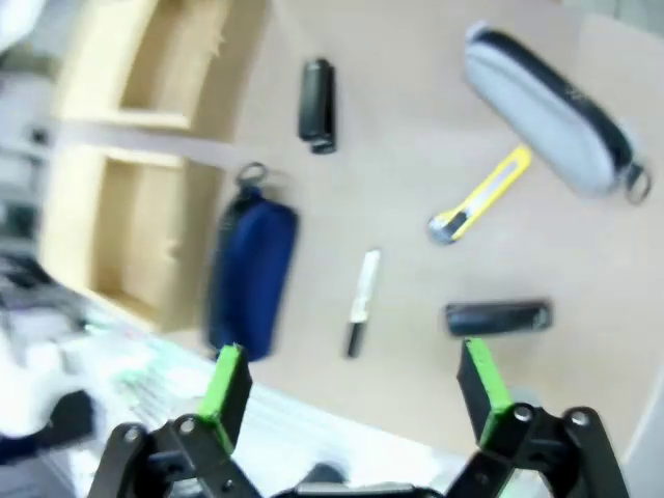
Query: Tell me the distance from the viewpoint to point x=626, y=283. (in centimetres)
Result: About 33.0 centimetres.
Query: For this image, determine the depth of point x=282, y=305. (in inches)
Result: About 19.3 inches.
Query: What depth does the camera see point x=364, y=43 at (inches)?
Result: About 17.4 inches from the camera.
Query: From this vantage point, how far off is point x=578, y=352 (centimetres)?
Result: Looks like 35.0 centimetres.
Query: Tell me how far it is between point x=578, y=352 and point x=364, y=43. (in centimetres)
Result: About 46.1 centimetres, straight-line.
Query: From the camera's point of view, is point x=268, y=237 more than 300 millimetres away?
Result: yes
